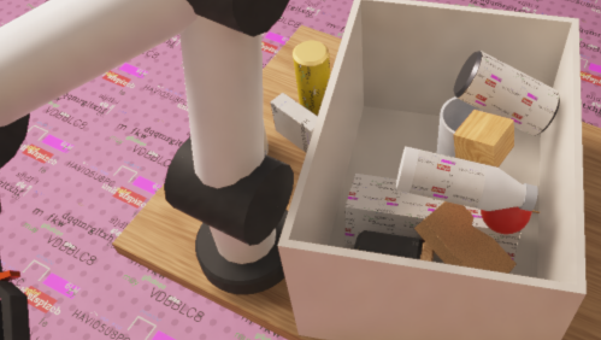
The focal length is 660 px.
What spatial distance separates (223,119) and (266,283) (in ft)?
0.895

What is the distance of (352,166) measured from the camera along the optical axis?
983mm

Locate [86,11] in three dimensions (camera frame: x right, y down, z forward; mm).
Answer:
(-186, -139, 592)

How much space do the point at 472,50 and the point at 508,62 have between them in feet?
0.181

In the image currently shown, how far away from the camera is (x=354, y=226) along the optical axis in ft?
2.832

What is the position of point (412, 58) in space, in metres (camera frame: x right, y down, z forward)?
(0.164, -0.163, 0.944)

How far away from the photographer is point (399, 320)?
28.98 inches

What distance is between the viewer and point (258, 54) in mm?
656

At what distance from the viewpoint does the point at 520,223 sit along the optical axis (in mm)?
758

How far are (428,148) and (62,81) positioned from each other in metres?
0.552

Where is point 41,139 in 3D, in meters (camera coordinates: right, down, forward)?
(-0.862, -0.106, 2.315)

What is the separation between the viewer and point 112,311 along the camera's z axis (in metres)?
1.902

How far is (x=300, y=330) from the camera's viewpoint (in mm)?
826

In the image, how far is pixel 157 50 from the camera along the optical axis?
253.8cm

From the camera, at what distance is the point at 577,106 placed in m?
0.733
